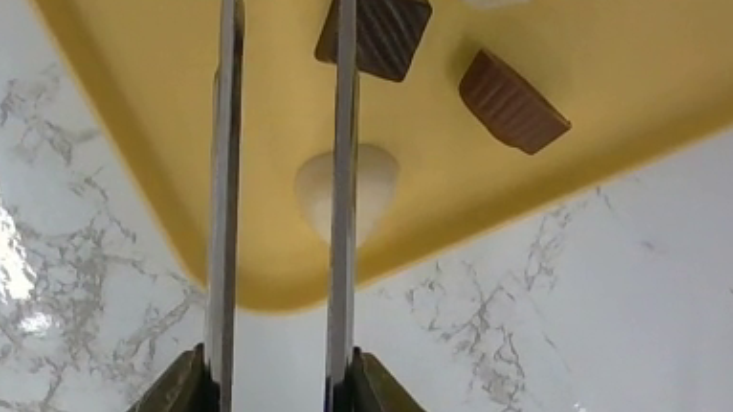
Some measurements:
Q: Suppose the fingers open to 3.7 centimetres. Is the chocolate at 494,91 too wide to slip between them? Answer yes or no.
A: no
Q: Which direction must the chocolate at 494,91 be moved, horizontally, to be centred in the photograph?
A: left
